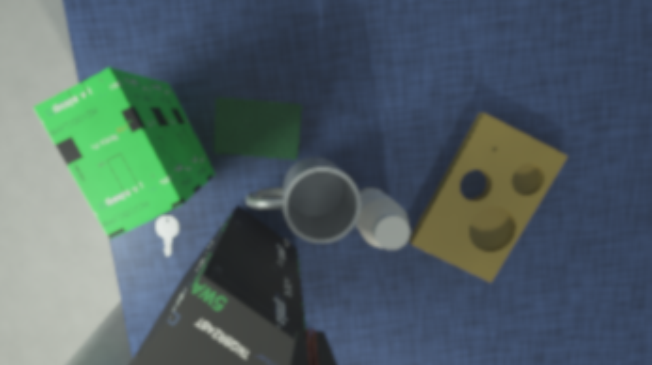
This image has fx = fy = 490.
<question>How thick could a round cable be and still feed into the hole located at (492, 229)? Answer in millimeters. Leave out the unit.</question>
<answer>51</answer>
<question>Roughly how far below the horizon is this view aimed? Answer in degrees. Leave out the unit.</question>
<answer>81</answer>
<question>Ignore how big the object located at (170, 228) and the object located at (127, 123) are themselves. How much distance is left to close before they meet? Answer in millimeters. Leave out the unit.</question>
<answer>18</answer>
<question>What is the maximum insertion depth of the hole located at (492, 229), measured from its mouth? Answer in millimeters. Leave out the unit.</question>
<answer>11</answer>
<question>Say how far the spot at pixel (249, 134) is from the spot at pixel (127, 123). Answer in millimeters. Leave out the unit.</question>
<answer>167</answer>
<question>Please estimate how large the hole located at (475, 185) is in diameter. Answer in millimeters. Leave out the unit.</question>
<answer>35</answer>
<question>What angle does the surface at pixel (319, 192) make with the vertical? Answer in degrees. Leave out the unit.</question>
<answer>90</answer>
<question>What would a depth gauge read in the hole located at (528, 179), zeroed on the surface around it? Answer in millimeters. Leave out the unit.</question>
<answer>11</answer>
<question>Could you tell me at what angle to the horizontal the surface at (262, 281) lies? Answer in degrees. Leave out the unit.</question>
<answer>90</answer>
